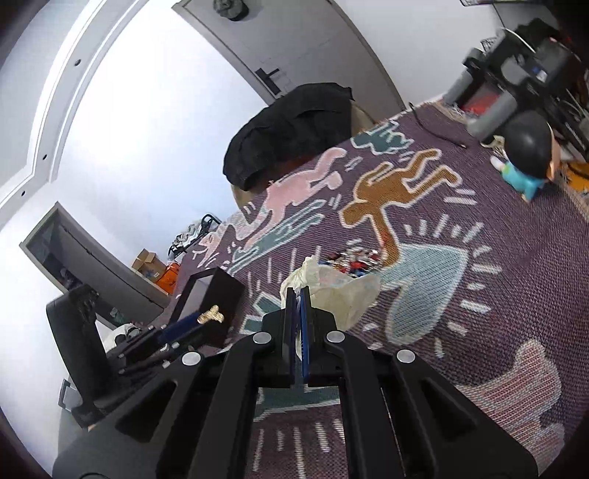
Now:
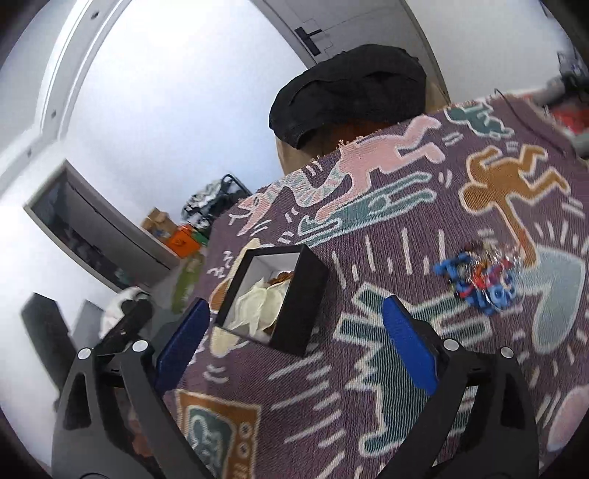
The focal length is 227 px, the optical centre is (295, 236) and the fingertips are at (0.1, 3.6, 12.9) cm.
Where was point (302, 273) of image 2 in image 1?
[216, 287]
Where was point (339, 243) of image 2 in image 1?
[253, 265]
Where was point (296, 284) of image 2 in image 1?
[211, 293]
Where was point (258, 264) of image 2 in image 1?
[199, 284]
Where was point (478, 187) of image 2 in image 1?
[358, 204]
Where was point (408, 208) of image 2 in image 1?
[300, 232]
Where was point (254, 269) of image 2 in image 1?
[197, 289]
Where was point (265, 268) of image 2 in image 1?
[204, 287]
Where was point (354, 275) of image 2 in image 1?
[257, 287]
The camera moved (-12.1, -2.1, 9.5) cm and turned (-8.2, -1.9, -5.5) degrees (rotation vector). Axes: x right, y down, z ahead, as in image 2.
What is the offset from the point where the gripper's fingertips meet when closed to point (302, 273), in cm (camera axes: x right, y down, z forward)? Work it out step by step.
In image 1: (216, 287)
Lens distortion: too large to triangulate
Depth by eye ≈ 23.9 cm
Right of the camera = (x - centre x) * depth / focal length = (302 - 295) * 23.9 / 227 = 0.7 cm
Down from the camera = (y - centre y) * depth / focal length = (273 - 236) * 23.9 / 227 = 3.9 cm
From the fingertips = (right, down, depth) - fingertips = (0.7, 3.9, 23.9) - (0.1, 3.6, 12.9) = (0.6, 0.3, 11.0) cm
Between the fingers? no
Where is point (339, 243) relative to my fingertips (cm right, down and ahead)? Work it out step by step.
In image 1: (253, 265)
Lens distortion: small
Corrected for the turn = (253, 265) rotated by (8.2, 1.9, 5.5) degrees = (260, 229)
Disparity in x = 260 - 339 = -79 px
Pixels from centre = 260 - 295 = -35 px
Depth = (focal length * move right - pixels from centre * move ahead) / disparity = (227 * (-12.1) - (-35) * 9.5) / (-79) = (-2746.7 - (-332.5)) / (-79) = -2414.2 / (-79) = 30.6 cm
Right of the camera = (x - centre x) * depth / focal length = (339 - 295) * 30.6 / 227 = 5.9 cm
Down from the camera = (y - centre y) * depth / focal length = (243 - 236) * 30.6 / 227 = 0.9 cm
From the fingertips = (right, down, depth) - fingertips = (5.9, 0.9, 30.6) - (0.1, 3.6, 12.9) = (5.8, -2.7, 17.7) cm
Between the fingers? no
